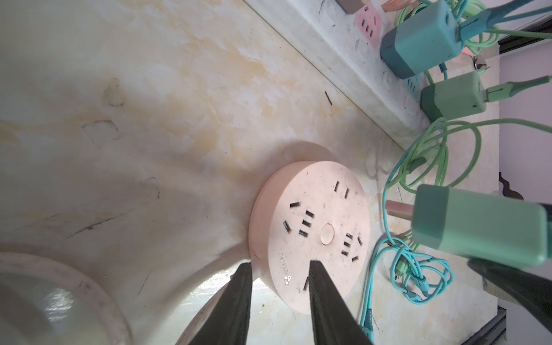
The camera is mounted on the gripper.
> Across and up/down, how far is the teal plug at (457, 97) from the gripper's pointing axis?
Move 179mm right and 58mm up.
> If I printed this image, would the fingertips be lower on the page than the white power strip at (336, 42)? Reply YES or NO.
YES.
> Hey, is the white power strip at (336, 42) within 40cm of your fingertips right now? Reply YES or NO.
YES
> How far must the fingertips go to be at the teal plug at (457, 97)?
Close to 234mm.
